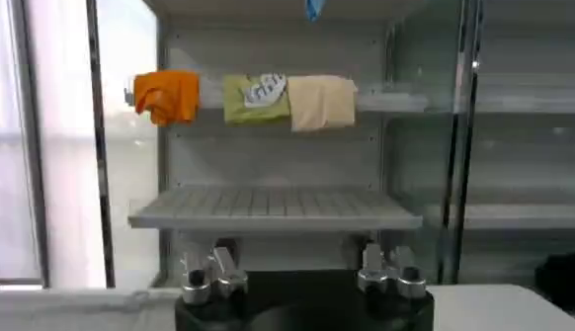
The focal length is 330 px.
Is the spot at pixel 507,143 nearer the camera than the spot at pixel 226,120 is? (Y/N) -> N
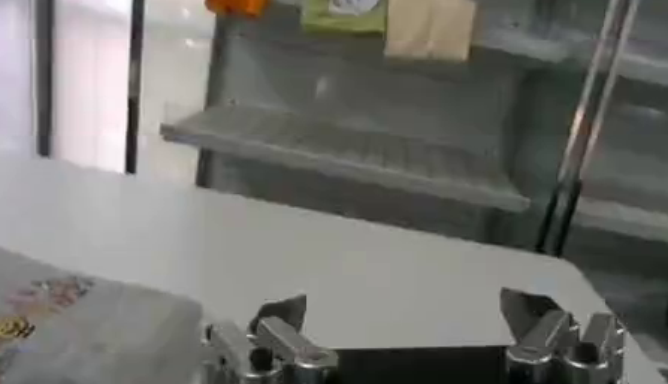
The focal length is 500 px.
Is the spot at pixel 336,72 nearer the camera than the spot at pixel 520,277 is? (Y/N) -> N
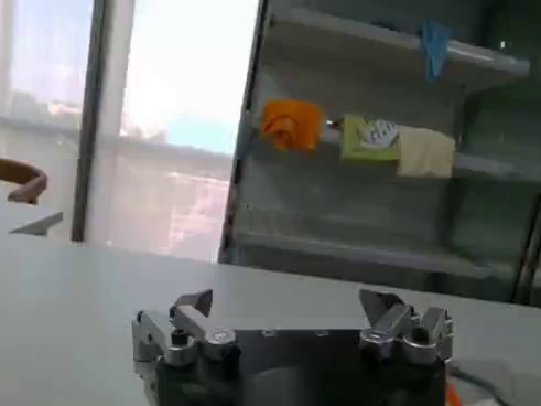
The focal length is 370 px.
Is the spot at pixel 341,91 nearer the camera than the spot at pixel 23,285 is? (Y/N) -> N
